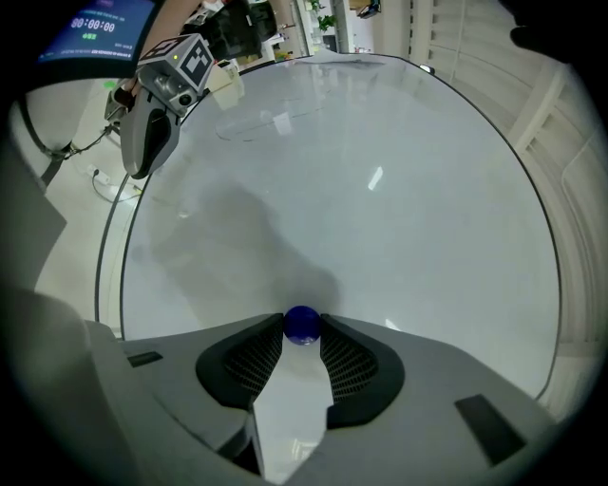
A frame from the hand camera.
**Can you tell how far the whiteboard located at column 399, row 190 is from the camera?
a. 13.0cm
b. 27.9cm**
a. 13.0cm

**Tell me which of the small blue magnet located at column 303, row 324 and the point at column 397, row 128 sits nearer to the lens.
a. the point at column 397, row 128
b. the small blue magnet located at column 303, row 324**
b. the small blue magnet located at column 303, row 324

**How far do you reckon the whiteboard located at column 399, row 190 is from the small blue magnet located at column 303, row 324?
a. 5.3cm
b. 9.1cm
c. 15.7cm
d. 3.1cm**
c. 15.7cm

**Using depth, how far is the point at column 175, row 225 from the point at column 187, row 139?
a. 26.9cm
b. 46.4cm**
a. 26.9cm

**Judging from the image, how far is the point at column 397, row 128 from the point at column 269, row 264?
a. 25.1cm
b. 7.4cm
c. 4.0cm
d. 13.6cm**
a. 25.1cm

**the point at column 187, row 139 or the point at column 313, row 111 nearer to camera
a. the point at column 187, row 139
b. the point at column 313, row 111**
b. the point at column 313, row 111

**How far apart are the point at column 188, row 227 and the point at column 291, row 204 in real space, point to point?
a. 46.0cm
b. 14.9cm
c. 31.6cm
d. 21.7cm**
b. 14.9cm

